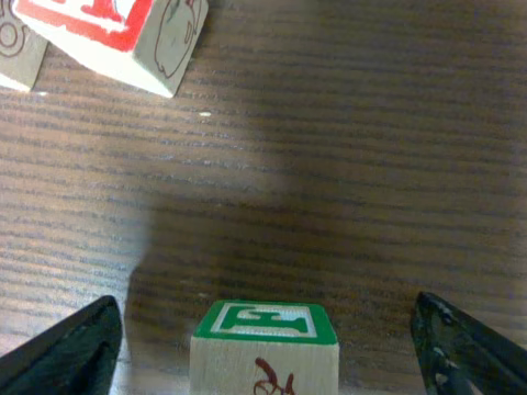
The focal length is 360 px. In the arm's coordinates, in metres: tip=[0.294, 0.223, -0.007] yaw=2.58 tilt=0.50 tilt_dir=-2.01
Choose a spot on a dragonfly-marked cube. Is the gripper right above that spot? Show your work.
Dragonfly-marked cube: at (265, 346)
Spot straight below the gripper: (259, 326)
Offset right in the image ~ 0.003 m
Offset up in the image ~ 0.003 m
Image right, in the arm's axes = (cos(yaw), sin(yaw)) = (cos(2.58), sin(2.58)) = (-0.846, 0.533)
Image up, in the arm's axes = (-sin(yaw), cos(yaw)) = (-0.533, -0.846)
Move = offset right * image right + offset up * image up = 0.003 * (-0.846, 0.533) + 0.003 * (-0.533, -0.846) = (-0.004, -0.001) m
New position = tip + move = (0.294, 0.223) + (-0.004, -0.001) = (0.290, 0.222) m
Length of the move = sqrt((-0.004)**2 + (-0.001)**2) = 0.004 m
Lined up (within 0.02 m)? 0.004 < 0.02, so yes
